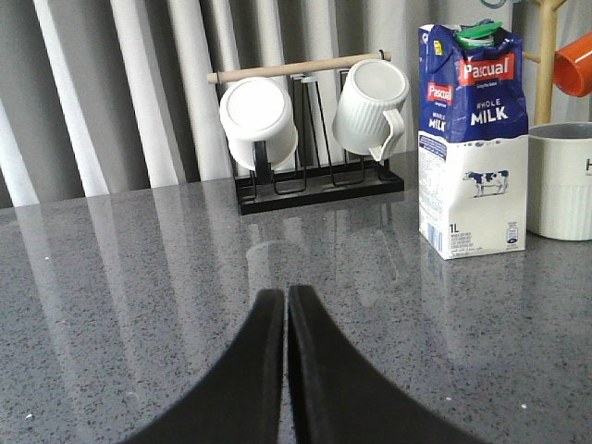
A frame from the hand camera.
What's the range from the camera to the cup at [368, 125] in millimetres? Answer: about 550 millimetres
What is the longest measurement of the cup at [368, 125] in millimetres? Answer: about 118 millimetres
